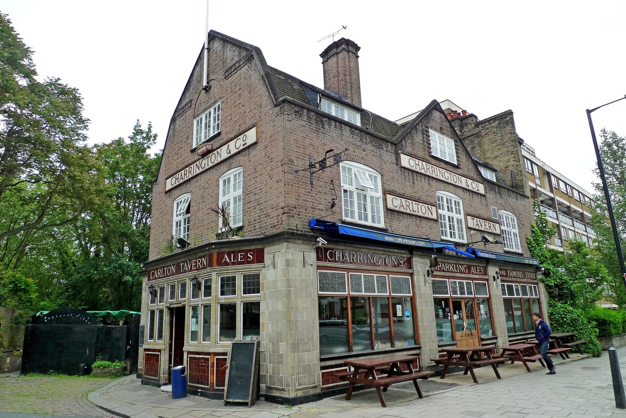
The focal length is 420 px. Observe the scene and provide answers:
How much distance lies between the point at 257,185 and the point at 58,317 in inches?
460

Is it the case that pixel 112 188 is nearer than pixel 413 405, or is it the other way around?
pixel 413 405

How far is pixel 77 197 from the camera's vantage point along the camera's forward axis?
20.4 m

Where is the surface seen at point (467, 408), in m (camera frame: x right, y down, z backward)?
(3.08, 4.00, -8.35)

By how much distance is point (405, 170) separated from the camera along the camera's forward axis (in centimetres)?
1477

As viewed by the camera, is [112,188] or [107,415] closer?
[107,415]

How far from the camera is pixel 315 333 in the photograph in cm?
1008

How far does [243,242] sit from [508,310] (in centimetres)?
1278

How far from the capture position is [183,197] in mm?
14789

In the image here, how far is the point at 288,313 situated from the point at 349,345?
2.35m

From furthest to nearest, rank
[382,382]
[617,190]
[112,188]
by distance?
[617,190] → [112,188] → [382,382]

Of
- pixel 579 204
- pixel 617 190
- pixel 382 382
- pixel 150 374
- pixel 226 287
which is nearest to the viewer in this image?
pixel 382 382

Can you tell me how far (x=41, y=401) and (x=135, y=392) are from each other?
7.47ft

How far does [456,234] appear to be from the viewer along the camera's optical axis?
16.4m

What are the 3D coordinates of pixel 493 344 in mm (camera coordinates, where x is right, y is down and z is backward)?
(6959, 5231, -16109)

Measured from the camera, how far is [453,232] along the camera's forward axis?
16250 mm

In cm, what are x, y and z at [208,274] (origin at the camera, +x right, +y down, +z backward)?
(-280, 175, -1115)

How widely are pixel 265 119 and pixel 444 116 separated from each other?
30.1 feet

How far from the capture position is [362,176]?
1291cm

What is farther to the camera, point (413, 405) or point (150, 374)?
point (150, 374)

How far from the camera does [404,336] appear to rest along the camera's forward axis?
1268 cm

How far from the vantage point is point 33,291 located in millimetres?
21281

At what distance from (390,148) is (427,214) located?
2780mm
